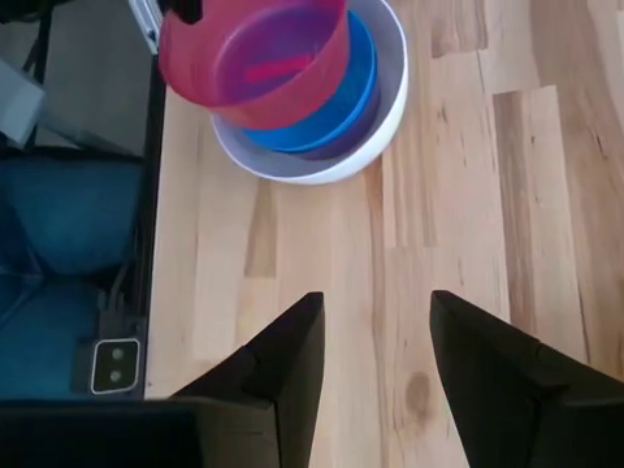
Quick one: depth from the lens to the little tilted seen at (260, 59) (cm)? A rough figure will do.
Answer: 29 centimeters
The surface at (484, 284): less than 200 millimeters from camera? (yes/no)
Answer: No
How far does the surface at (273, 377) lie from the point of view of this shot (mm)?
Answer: 64 millimeters
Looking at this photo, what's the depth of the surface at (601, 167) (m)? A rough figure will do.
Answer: 0.27 meters
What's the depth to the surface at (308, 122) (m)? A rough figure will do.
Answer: 0.30 meters
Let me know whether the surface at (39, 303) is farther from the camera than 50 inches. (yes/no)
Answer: No
